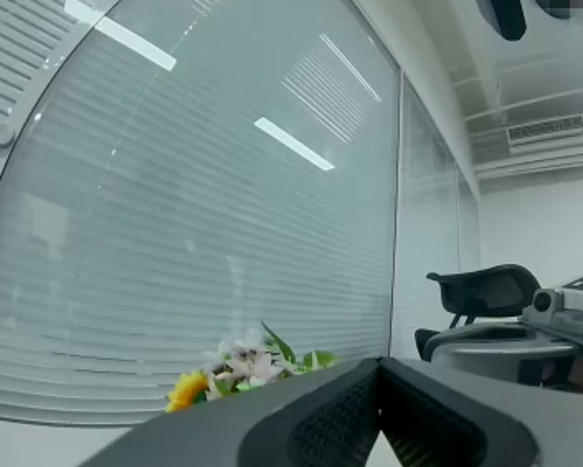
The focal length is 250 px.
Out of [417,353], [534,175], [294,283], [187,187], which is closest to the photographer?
[187,187]

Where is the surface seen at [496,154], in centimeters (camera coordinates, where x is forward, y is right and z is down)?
(230.2, 246.1, -102.4)

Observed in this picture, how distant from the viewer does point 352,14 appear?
932 millimetres

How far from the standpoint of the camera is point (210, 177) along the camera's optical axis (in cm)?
51.1

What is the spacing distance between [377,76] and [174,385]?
132.3 centimetres

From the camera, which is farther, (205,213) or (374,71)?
(374,71)

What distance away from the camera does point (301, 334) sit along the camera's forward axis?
0.612 m

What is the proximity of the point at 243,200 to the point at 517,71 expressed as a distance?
3000 millimetres

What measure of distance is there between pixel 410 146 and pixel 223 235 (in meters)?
1.097

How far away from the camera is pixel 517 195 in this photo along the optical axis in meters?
2.216

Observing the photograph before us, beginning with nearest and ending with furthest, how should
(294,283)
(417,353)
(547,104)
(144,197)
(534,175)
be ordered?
(144,197) → (294,283) → (417,353) → (547,104) → (534,175)

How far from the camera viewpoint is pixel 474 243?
2.083 metres

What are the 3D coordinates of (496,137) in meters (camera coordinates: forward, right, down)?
(2.313, 2.501, -1.264)

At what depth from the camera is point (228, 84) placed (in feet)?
1.778

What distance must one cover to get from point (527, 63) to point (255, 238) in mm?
3027

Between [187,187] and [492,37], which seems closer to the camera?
[187,187]

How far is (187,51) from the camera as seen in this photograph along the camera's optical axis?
0.476m

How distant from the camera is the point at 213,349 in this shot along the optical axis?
47.8 cm

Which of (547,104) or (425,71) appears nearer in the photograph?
(425,71)

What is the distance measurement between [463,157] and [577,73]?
1.680m

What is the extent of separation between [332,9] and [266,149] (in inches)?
30.90

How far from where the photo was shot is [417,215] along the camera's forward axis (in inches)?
44.12

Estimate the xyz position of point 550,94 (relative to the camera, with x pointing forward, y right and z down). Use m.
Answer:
(1.548, 2.720, -1.616)
